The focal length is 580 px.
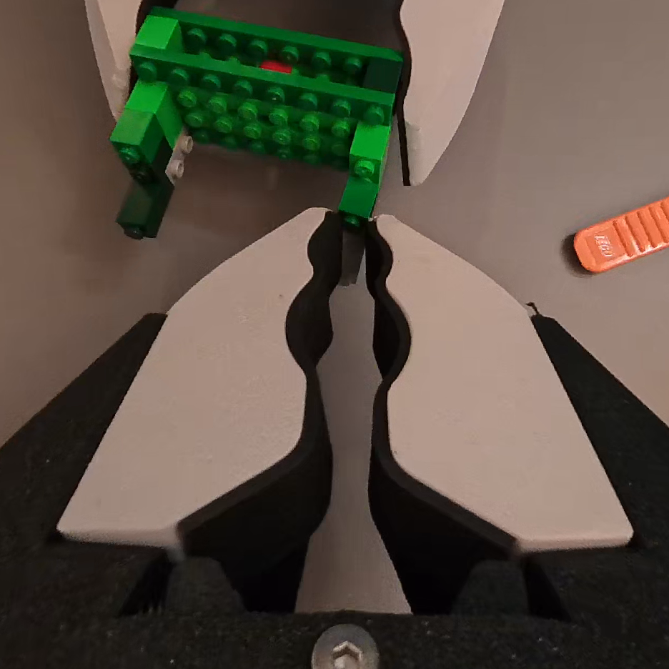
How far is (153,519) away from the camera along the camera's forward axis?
68 millimetres

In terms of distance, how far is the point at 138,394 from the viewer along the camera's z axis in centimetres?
8.2

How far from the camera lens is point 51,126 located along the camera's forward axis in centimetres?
18.6

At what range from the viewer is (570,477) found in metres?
0.071

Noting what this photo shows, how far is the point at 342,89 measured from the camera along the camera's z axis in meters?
0.124

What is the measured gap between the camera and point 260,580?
0.177 metres
